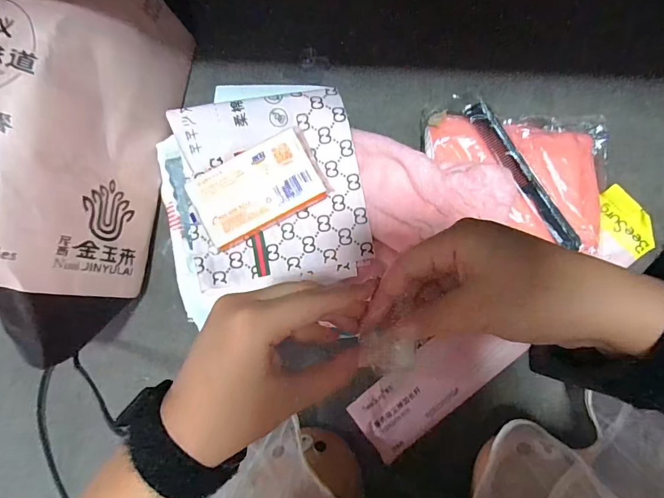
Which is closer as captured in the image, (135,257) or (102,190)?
(102,190)

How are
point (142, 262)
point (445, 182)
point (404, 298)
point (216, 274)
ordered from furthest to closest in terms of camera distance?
1. point (142, 262)
2. point (216, 274)
3. point (445, 182)
4. point (404, 298)

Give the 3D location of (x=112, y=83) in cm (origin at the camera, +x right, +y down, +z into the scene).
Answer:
(-21.6, -16.3, 41.8)

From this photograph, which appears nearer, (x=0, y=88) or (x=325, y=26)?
(x=0, y=88)

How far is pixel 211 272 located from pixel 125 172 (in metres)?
0.162

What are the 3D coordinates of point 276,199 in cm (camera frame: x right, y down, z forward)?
(-4.8, -4.4, 37.2)

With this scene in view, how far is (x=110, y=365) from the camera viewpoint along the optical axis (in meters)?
0.523

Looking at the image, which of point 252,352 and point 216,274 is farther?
point 216,274

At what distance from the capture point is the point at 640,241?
0.412 m

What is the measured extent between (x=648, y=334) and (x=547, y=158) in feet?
0.940

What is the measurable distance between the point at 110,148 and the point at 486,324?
0.405 meters

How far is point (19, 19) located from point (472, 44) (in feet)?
1.439

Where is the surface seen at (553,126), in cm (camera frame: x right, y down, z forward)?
(23.8, -13.1, 43.0)

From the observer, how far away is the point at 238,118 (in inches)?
15.52

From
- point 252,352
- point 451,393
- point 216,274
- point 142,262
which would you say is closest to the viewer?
point 252,352

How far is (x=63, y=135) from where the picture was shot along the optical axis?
15.21 inches

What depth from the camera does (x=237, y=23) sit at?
1.584ft

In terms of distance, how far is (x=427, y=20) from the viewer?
0.461m

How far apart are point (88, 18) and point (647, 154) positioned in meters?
0.572

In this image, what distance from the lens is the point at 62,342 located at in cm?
41.5

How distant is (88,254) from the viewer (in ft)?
1.371

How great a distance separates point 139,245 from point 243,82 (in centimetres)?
22.8

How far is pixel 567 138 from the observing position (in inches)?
15.96
